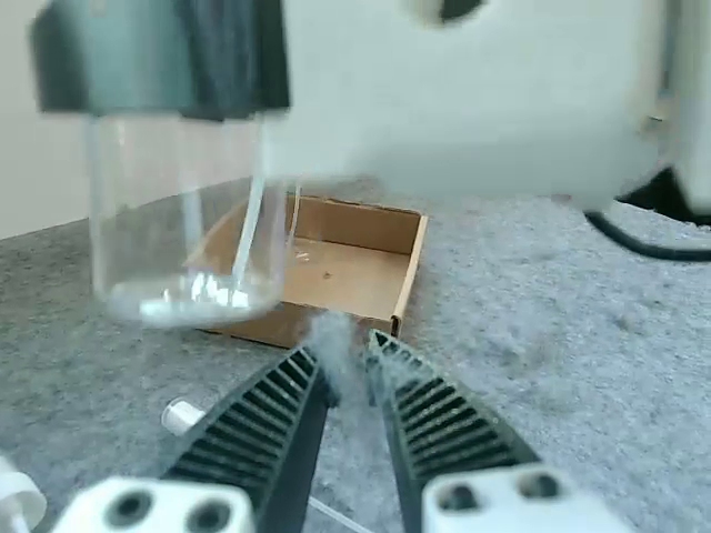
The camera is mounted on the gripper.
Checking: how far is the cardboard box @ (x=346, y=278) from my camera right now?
Around 42.1 cm.
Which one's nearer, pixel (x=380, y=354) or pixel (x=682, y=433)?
Pixel (x=380, y=354) is closer to the camera.
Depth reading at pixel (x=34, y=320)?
The camera is 34.6 cm from pixel (x=34, y=320).
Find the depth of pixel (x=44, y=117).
Pixel (x=44, y=117) sits about 40.5 cm away.
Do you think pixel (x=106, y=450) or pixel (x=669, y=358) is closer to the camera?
Pixel (x=106, y=450), by the look of it.
